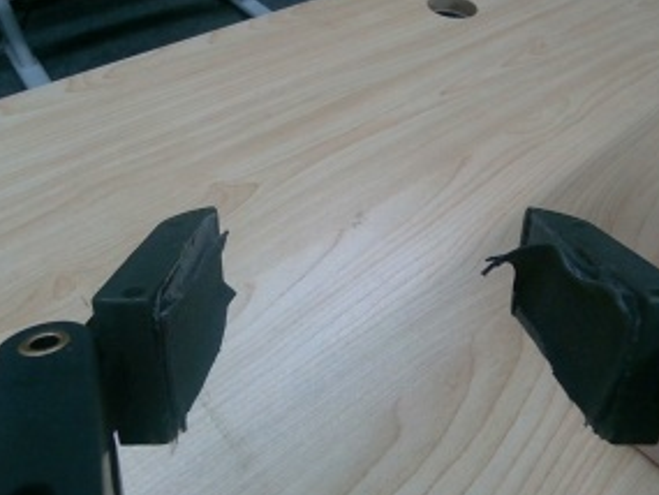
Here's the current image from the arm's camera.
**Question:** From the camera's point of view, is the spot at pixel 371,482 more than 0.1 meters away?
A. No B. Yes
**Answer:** B

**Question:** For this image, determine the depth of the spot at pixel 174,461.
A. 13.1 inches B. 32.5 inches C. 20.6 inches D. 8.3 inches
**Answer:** D

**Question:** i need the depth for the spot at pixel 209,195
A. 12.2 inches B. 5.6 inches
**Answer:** A

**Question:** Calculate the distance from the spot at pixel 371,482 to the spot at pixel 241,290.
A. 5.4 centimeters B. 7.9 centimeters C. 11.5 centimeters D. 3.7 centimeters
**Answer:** C

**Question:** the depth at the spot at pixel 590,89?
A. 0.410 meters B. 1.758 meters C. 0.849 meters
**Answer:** A

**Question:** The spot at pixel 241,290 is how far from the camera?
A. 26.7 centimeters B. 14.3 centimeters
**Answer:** A

